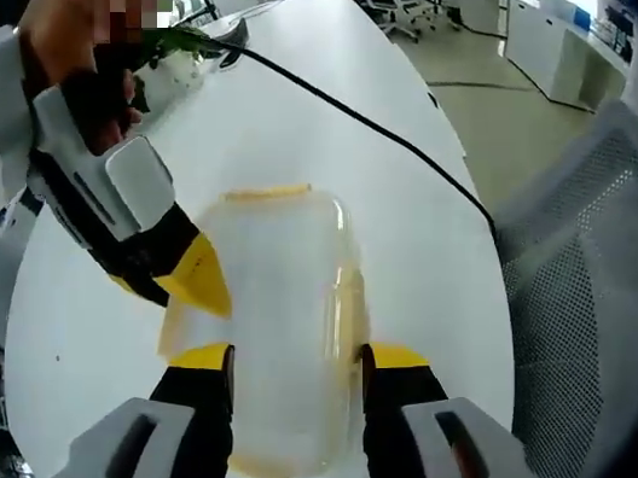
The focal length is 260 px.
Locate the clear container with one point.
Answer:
(280, 332)

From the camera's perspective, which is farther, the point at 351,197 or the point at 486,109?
the point at 486,109

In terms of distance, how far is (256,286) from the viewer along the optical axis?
8.79 inches

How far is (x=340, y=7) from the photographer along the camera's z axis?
612mm

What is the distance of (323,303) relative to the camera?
20.3cm

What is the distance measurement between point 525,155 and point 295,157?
1.598 meters

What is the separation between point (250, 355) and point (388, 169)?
219 mm

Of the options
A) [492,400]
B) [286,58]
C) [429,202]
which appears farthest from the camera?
[286,58]

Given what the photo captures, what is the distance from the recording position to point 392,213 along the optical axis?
0.741ft

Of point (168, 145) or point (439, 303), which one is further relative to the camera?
point (168, 145)

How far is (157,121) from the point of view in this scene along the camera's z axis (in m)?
0.465

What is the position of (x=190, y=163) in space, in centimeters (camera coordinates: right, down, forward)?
(-19.2, -11.1, 33.7)

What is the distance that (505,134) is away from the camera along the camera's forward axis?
122.1cm

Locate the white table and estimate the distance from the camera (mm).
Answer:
(329, 116), 309 mm

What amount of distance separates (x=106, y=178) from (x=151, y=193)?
17 millimetres

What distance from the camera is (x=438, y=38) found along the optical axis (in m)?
1.966

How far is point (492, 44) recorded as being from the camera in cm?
179.8

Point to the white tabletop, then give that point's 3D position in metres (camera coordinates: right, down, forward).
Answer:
(413, 248), at (0.080, 0.008, 0.206)

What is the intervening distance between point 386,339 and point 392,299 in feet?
0.104

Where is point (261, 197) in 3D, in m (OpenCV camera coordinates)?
(-0.062, -0.045, 0.270)
